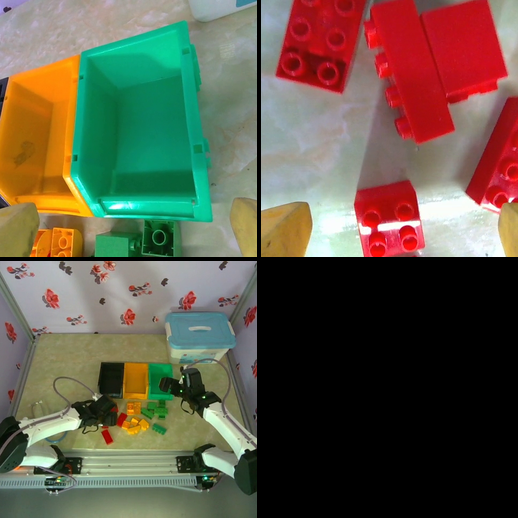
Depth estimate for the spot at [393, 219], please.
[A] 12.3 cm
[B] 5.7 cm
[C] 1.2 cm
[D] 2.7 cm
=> [A] 12.3 cm
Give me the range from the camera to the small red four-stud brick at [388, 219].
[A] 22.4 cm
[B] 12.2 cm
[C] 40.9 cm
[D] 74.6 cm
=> [B] 12.2 cm
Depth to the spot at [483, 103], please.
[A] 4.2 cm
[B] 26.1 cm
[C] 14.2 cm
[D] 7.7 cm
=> [C] 14.2 cm
